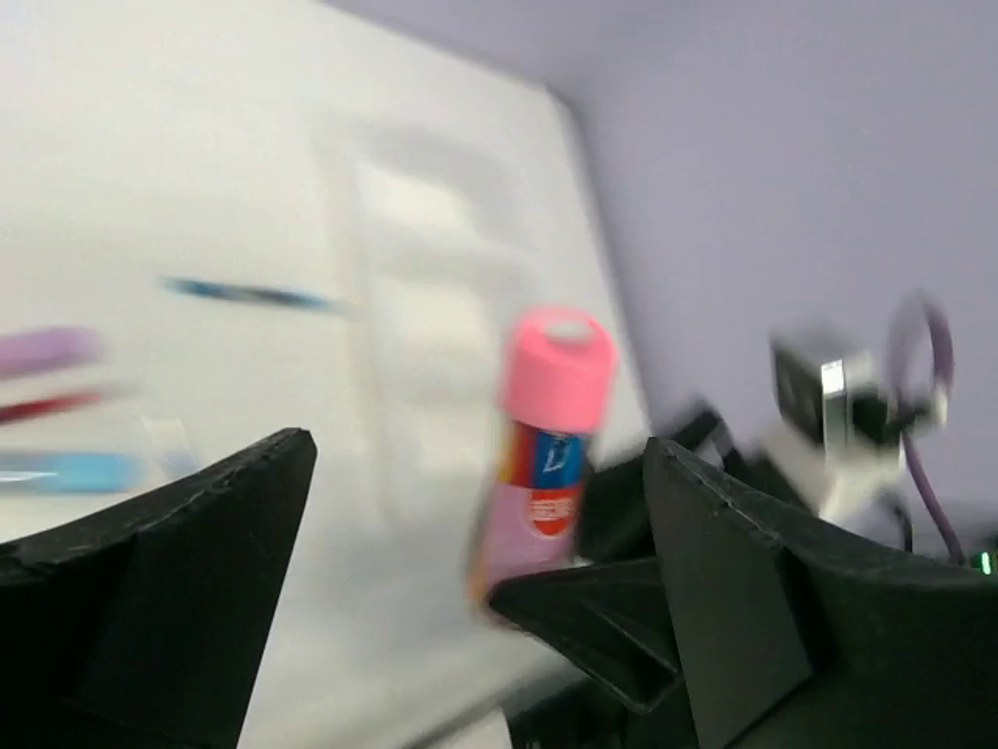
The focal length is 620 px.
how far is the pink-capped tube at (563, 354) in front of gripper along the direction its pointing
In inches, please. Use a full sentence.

Only counting the approach direction, the pink-capped tube at (563, 354) is forward of the fingertip plane by 3.0 inches.

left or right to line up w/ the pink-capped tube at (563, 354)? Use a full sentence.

Compared with the jaws, the pink-capped tube at (563, 354) is off to the right.

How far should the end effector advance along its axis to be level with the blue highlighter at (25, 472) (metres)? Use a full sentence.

To be level with the blue highlighter at (25, 472), the gripper must still advance 0.099 metres.

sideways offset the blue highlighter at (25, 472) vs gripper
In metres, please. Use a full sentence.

Taken left-right from the claw, the blue highlighter at (25, 472) is located 0.271 metres to the left.

